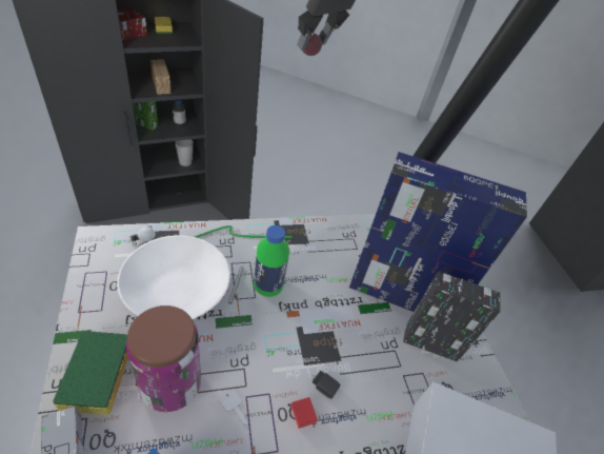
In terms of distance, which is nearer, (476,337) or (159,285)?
(476,337)

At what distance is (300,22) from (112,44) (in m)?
0.96

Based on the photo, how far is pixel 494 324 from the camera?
6.085 ft

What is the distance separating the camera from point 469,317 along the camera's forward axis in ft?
2.15

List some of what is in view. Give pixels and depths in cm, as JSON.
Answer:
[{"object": "key", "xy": [233, 403], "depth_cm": 63.5}, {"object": "bowl", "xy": [174, 275], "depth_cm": 77.7}, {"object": "box", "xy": [451, 316], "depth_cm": 66.7}, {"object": "bottle", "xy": [272, 262], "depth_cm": 70.8}]

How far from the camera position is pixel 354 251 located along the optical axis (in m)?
0.89

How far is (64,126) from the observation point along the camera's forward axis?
157.2 centimetres

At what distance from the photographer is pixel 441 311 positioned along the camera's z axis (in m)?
0.67

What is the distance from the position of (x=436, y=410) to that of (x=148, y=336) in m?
0.39

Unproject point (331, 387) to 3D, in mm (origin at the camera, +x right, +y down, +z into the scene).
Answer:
(46, 246, 660)

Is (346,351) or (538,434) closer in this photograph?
(538,434)

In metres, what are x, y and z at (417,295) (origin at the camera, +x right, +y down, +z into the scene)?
(0.205, 0.122, 0.767)

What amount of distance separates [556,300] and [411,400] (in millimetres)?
1657

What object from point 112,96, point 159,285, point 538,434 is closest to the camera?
point 538,434

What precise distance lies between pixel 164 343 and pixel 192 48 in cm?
132.1

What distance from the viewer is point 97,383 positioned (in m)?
0.60

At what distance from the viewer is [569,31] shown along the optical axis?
7.692 ft

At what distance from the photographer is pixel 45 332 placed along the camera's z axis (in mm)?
1549
